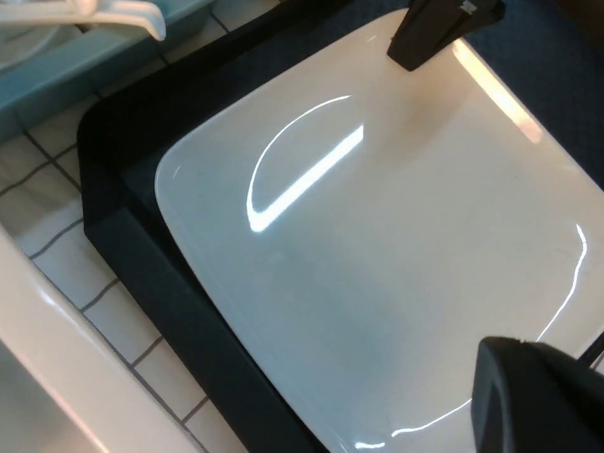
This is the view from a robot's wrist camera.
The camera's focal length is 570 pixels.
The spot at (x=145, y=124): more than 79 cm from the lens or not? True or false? false
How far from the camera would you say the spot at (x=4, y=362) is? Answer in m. 0.286 m
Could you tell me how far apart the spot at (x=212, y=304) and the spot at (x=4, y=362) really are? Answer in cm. 10.6 cm
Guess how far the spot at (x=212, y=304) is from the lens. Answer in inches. 12.2 in
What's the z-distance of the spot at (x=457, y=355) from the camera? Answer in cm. 33.5 cm
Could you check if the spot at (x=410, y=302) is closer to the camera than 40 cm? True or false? true
